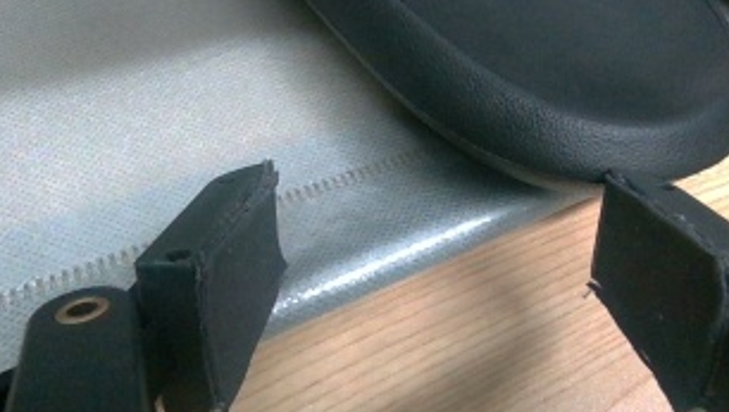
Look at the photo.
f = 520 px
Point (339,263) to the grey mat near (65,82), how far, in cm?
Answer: 9 cm.
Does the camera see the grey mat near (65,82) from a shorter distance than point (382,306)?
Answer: No.
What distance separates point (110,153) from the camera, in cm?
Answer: 12 cm.
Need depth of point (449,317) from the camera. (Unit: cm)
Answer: 11 cm.
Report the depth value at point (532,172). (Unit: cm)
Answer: 11 cm.
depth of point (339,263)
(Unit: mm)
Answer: 111 mm.
